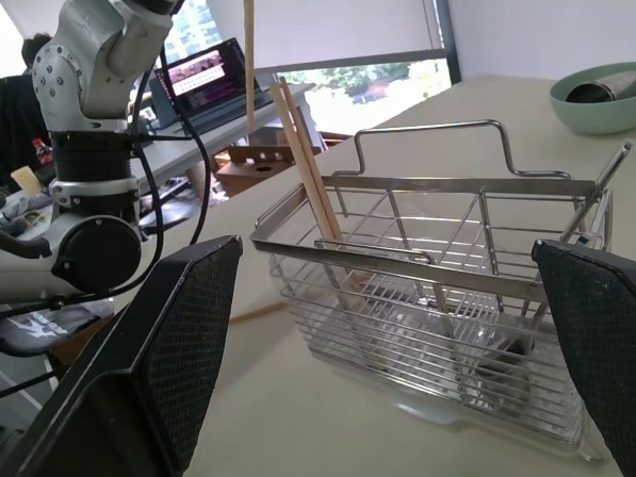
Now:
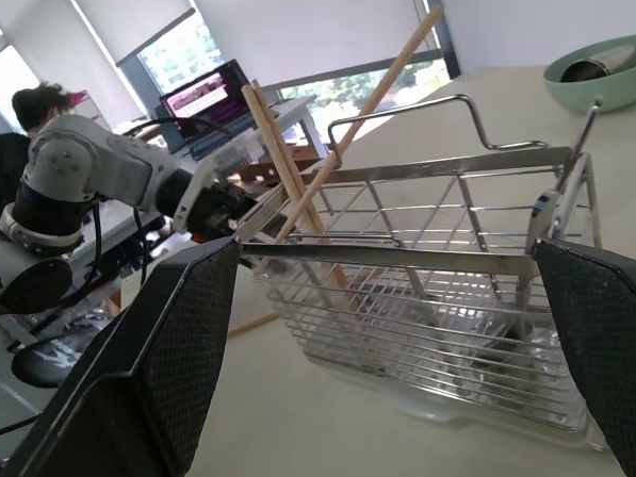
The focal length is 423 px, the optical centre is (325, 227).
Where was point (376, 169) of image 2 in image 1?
[399, 180]
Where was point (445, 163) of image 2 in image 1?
[470, 181]
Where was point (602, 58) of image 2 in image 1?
[607, 82]
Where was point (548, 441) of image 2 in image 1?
[541, 449]
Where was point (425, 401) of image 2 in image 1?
[425, 403]
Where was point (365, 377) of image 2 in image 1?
[368, 376]
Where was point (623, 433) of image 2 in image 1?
on the gripper
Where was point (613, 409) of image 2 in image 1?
on the gripper
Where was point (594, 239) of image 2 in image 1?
hidden
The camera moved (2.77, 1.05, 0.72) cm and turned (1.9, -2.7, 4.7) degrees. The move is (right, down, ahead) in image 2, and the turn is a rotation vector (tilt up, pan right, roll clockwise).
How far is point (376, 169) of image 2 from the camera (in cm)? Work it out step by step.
Same point in image 1: (399, 180)
Lens distortion: small
Without the rotation = (399, 180) rotated by (-1.9, 2.7, -4.7) degrees = (416, 187)
Shift in x = 416 - 376 = 40 px
Pixels from centre = 416 - 325 = 91 px
Depth = (focal length * move right - pixels from centre * move ahead) / shift = (423 * 2.77 - 91 * 0.72) / 40 = (1171.71 - 65.52) / 40 = 1106.19 / 40 = 27.7 cm
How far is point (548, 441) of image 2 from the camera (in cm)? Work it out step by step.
Same point in image 1: (541, 449)
Lens distortion: small
Without the rotation = (541, 449) rotated by (-1.9, 2.7, -4.7) degrees = (590, 453)
Shift in x = 590 - 548 = 42 px
Pixels from centre = 590 - 325 = 265 px
Depth = (focal length * move right - pixels from centre * move ahead) / shift = (423 * 2.77 - 265 * 0.72) / 42 = (1171.71 - 190.8) / 42 = 980.91 / 42 = 23.4 cm
